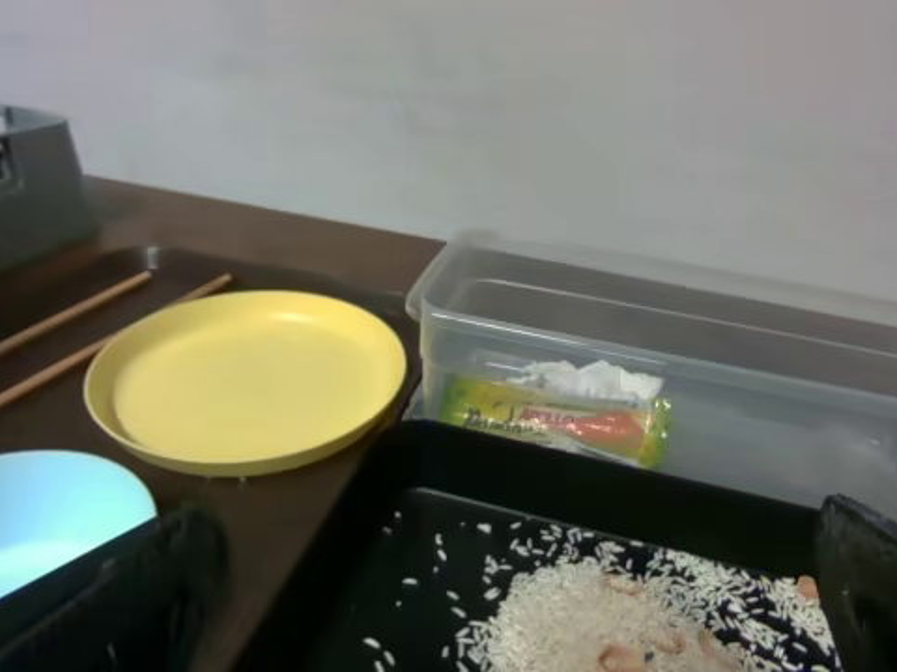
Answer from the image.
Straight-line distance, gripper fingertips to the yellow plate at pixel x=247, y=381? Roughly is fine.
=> 0.33 meters
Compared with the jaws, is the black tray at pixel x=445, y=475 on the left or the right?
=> left
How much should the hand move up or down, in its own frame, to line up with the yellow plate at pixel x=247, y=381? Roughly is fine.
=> down: 0.12 meters
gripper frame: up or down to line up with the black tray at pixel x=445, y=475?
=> down
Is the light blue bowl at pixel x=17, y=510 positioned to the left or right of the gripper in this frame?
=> left
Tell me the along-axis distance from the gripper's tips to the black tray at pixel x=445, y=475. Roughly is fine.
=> 0.19 meters
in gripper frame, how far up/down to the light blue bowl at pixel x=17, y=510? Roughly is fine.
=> down: 0.11 meters
